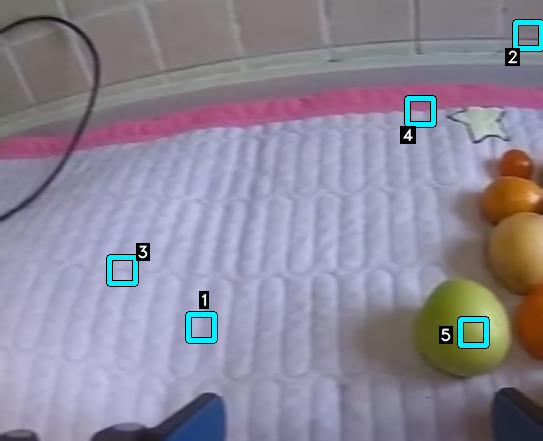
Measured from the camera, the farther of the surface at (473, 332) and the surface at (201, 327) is the surface at (201, 327).
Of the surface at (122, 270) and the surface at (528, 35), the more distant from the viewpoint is the surface at (528, 35).
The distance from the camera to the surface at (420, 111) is 36 centimeters.
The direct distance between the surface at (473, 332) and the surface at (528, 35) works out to 30 centimeters.
